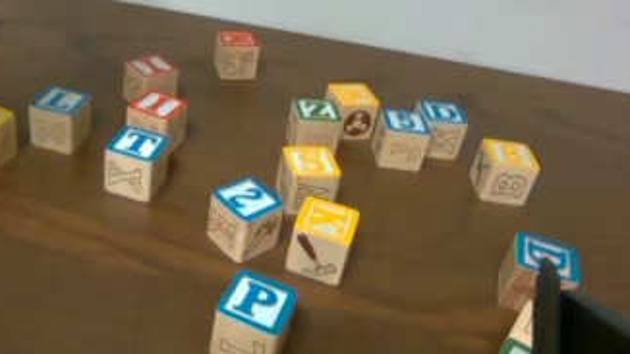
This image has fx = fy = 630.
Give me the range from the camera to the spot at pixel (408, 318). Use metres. About 0.338 metres from the camera.
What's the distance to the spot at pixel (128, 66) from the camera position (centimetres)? Roughly 43.6 centimetres.
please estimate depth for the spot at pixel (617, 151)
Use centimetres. It's about 52.6 centimetres away.
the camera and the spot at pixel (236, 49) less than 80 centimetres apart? Yes
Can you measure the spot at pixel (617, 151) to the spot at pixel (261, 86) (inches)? Roughly 11.0 inches in a straight line.
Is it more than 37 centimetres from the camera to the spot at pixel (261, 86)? Yes
